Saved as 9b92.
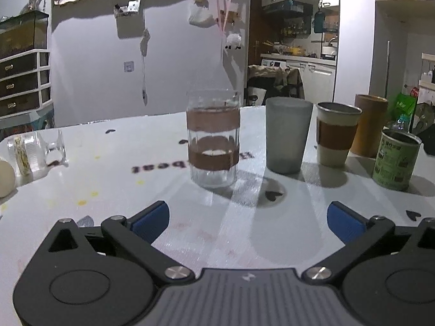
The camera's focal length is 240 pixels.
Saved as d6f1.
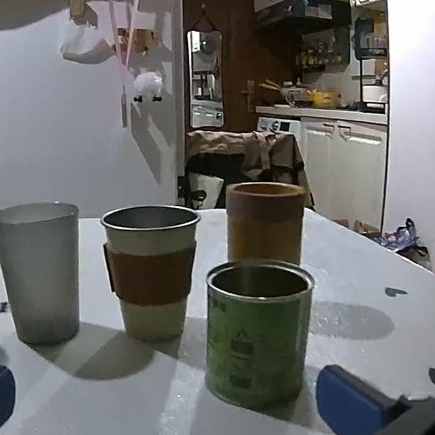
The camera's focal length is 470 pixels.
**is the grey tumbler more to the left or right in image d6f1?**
Left.

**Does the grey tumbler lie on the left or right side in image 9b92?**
Right.

